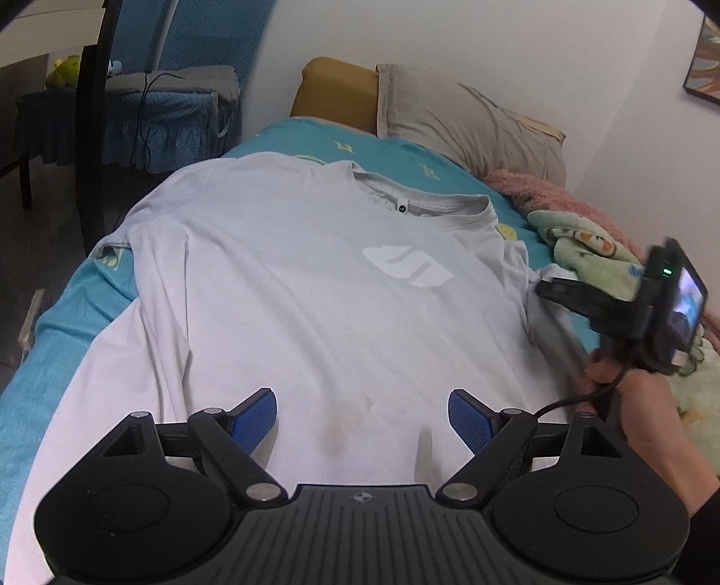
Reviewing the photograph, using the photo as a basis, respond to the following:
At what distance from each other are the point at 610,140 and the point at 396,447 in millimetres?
1403

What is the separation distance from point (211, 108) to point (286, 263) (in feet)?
2.225

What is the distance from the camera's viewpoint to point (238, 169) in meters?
0.355

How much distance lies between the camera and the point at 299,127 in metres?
0.646

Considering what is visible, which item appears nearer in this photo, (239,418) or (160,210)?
(239,418)

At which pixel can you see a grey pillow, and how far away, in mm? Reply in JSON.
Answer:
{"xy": [473, 121], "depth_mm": 791}

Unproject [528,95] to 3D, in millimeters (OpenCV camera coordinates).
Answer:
(579, -760, 878)

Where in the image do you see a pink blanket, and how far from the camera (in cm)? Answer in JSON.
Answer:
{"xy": [553, 193], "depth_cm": 71.4}

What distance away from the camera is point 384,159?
0.652m

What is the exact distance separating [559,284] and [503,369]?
86 millimetres

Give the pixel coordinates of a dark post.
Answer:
[92, 134]

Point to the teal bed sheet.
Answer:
(72, 315)

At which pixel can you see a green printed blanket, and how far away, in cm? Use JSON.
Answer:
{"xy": [585, 251], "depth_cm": 56.9}

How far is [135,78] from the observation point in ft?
1.788

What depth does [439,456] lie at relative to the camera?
189 millimetres

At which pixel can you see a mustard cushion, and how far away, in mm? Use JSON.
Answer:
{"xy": [333, 90], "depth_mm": 802}

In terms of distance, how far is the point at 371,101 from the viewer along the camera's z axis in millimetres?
813

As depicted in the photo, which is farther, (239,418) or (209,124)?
(209,124)

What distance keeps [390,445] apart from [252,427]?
0.094 meters

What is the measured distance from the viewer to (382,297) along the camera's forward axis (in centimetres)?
27.5

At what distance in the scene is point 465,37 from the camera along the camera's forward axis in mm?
770

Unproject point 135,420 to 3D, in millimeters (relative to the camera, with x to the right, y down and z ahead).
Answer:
(-69, 33, 80)

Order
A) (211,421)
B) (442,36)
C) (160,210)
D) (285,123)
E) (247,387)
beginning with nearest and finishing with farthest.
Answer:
(211,421) → (247,387) → (160,210) → (285,123) → (442,36)
